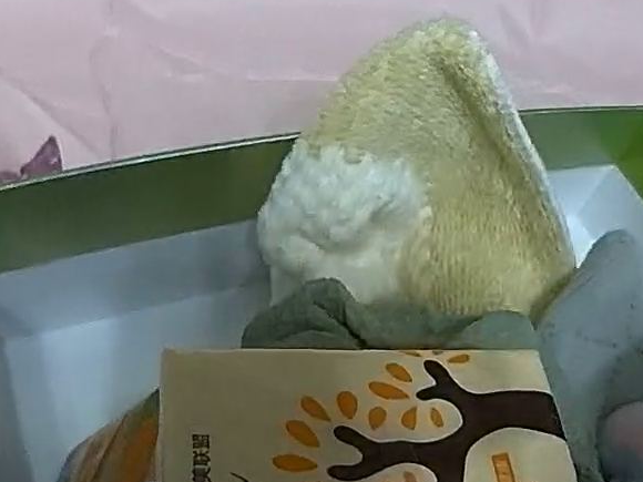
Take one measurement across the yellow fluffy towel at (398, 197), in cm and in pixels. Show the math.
Actual size ≈ 8.1 cm
Edges: (261, 246), (534, 149)
Apparent size = √((534 − 261)² + (246 − 149)²) = 290 px
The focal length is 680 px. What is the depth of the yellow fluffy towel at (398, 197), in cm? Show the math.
Distance = focal length × actual size / apparent size = 680 × 8.1 / 290 = 19.0 cm
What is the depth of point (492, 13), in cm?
36.7
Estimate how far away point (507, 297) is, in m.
0.200
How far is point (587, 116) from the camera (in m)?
0.233
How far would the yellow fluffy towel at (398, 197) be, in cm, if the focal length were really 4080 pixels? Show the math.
Distance = focal length × actual size / apparent size = 4080 × 8.1 / 290 = 114.0 cm
